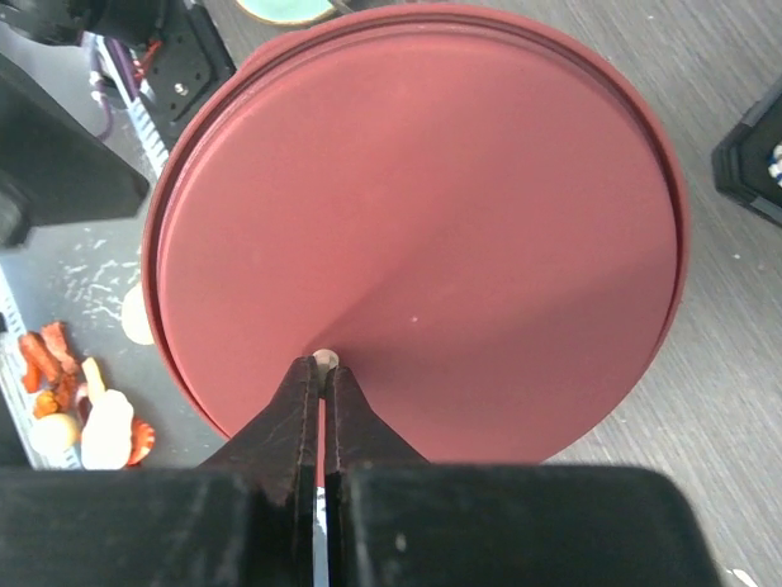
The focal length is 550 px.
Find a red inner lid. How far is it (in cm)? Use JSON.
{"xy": [425, 212], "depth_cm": 12.6}
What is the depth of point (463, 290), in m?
0.14
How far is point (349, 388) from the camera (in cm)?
11.9
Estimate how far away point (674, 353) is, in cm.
31.1
